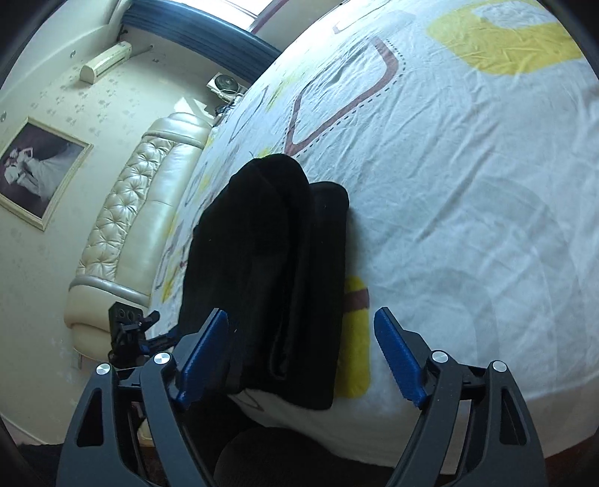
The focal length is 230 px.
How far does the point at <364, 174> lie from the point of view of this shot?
around 7.0 in

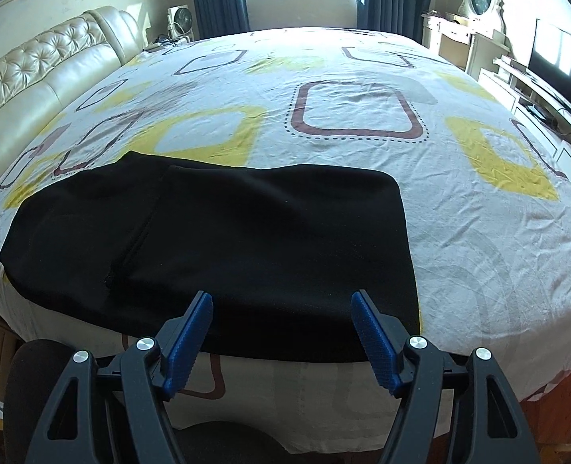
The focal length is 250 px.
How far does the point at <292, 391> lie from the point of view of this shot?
around 6.3 in

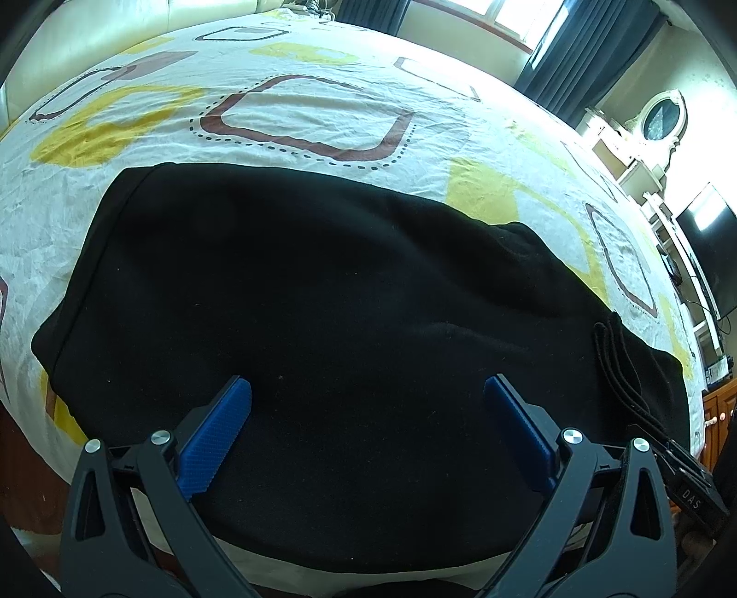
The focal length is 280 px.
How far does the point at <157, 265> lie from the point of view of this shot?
around 4.2 in

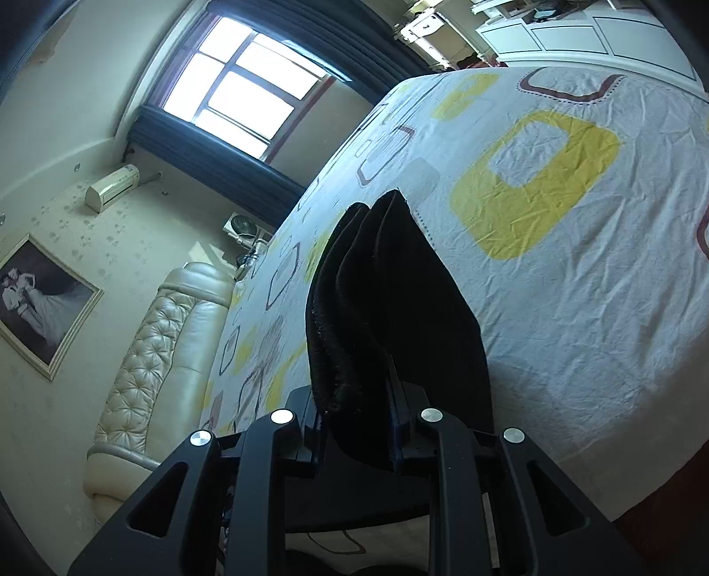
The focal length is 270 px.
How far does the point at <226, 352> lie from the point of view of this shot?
around 51.8 in

